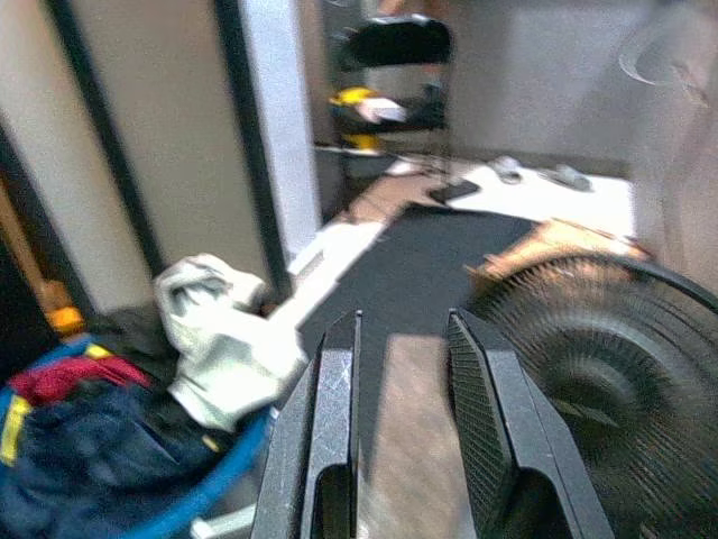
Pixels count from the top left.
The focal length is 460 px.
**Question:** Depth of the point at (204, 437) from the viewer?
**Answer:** 474 mm

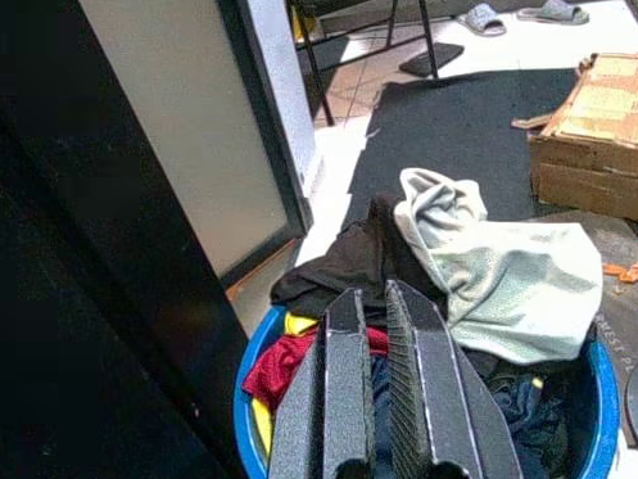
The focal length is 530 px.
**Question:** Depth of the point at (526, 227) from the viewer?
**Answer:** 470 mm

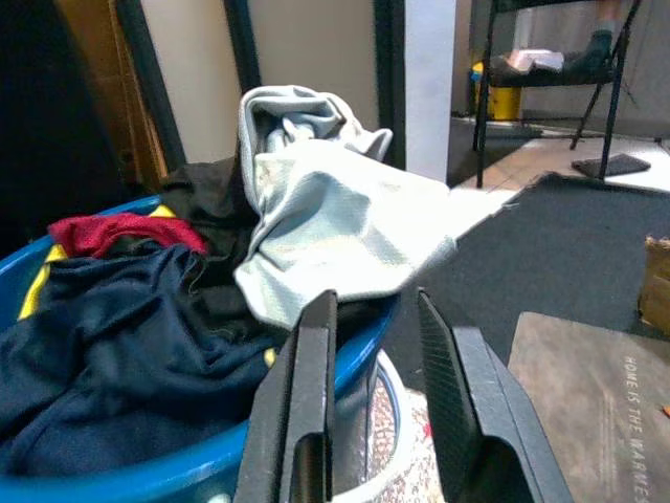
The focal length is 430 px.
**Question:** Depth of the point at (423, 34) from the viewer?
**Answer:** 1038 mm

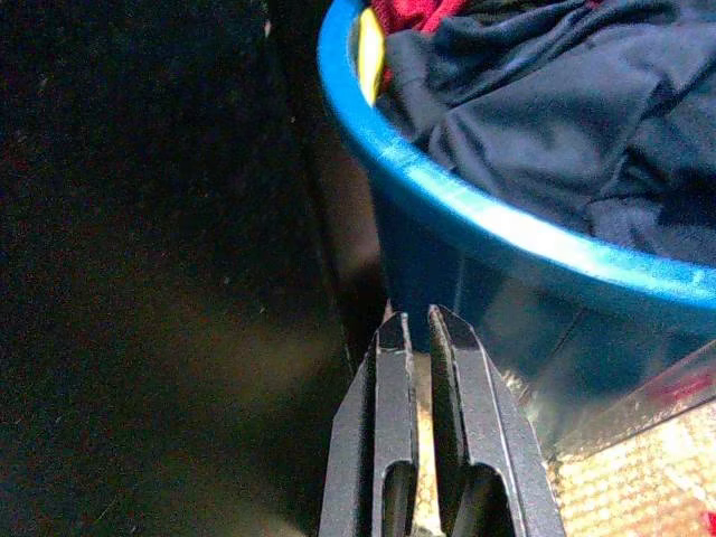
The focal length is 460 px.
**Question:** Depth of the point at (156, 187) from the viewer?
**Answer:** 199 mm

